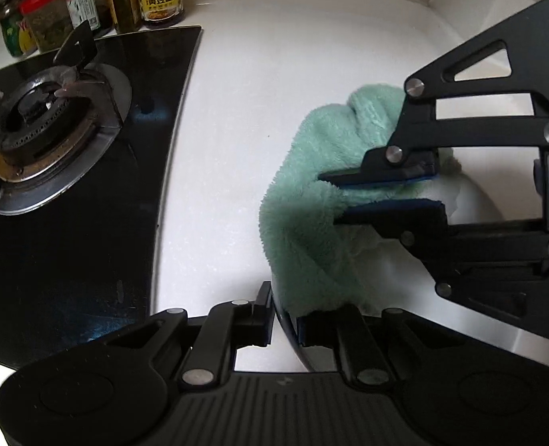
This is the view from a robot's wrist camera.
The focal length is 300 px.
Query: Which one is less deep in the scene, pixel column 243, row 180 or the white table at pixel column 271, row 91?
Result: Pixel column 243, row 180.
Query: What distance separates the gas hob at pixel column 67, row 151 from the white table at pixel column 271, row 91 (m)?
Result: 0.205 metres.
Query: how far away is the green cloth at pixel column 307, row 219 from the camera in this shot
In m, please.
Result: 0.131 metres.
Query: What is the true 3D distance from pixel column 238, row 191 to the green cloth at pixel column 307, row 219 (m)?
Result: 0.111 metres.
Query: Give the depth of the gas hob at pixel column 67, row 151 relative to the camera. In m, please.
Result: 0.213 metres.
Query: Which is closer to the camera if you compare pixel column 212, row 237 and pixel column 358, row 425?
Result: Pixel column 358, row 425.
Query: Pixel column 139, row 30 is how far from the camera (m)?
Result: 0.327 metres.
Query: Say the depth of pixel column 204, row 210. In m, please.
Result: 0.221 metres.
